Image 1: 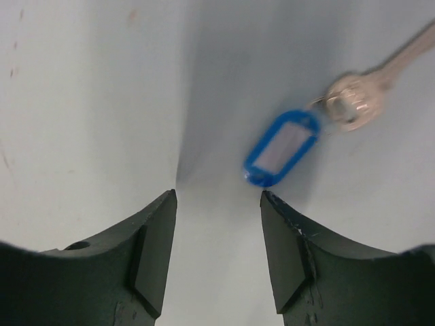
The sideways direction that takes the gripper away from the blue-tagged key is left.
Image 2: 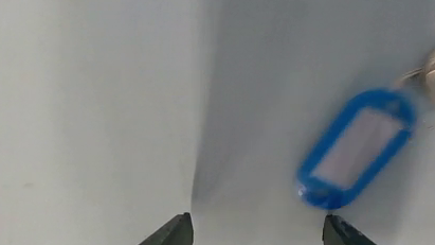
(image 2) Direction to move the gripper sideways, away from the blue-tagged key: left.
